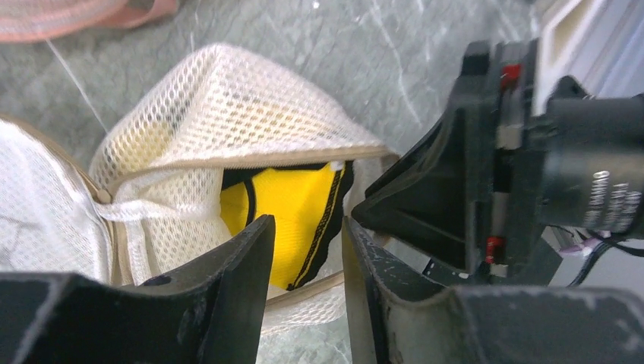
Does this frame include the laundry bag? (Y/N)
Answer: Y.
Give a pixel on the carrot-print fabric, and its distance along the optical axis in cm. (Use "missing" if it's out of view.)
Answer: missing
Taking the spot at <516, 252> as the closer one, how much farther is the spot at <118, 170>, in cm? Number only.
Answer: 3
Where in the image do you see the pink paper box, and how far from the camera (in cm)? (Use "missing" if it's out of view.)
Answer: missing
